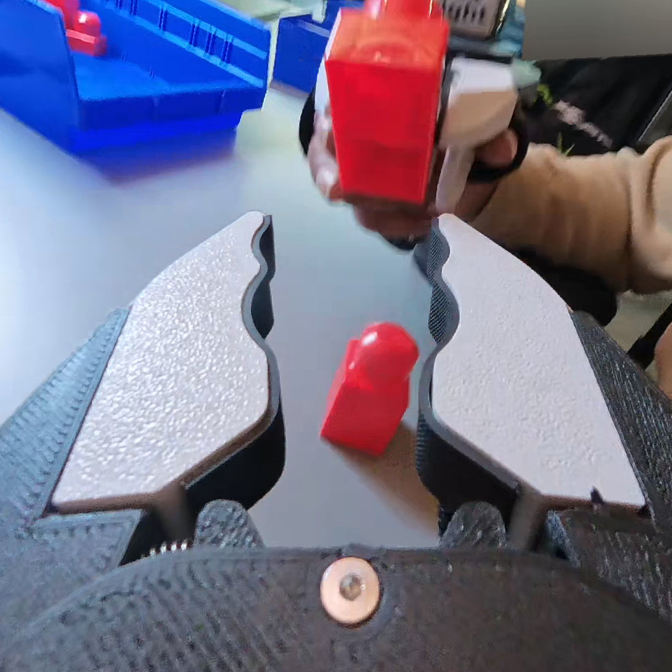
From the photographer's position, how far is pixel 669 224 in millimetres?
356

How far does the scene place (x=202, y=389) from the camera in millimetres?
80

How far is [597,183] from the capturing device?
0.37 meters

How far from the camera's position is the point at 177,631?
2.08 inches

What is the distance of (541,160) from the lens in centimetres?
35.6

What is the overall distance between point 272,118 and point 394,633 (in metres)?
0.58

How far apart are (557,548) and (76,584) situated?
0.06 metres

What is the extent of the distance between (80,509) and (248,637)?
1.12 inches

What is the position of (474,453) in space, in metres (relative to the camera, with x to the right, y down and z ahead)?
(0.019, 0.015, 0.071)

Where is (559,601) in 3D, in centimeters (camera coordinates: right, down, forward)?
(2.3, 2.5, 5.4)

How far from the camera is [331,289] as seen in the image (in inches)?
13.15

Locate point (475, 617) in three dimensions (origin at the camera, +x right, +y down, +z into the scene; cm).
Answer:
(1.4, 2.6, 5.3)

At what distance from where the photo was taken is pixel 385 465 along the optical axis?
0.805 feet

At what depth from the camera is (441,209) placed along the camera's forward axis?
0.21 m

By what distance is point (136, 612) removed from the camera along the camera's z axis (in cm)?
5.4
